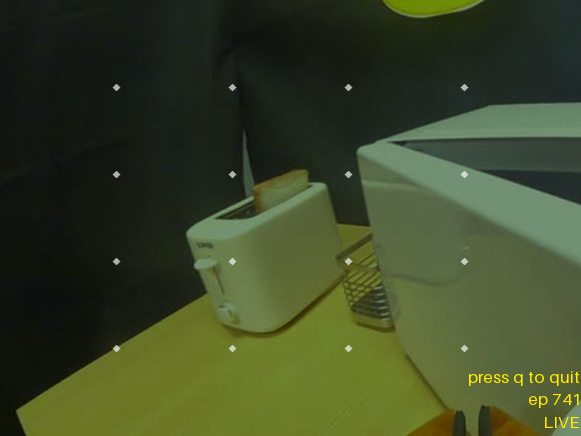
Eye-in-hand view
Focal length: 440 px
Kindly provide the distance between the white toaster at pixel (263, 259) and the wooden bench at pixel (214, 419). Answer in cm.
22.7 centimetres
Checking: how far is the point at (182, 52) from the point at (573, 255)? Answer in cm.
100.4 centimetres
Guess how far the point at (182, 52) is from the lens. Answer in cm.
93.6 centimetres
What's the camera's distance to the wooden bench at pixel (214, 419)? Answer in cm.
42.5 centimetres
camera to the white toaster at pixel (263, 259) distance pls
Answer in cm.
54.7 centimetres
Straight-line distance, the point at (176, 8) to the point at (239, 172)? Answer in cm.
49.6 centimetres
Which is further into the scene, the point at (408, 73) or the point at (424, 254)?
The point at (408, 73)
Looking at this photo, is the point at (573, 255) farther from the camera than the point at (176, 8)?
No
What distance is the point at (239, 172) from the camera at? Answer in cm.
109.3 centimetres
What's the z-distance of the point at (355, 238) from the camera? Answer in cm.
84.4 centimetres
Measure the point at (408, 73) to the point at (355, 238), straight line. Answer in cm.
37.1 centimetres
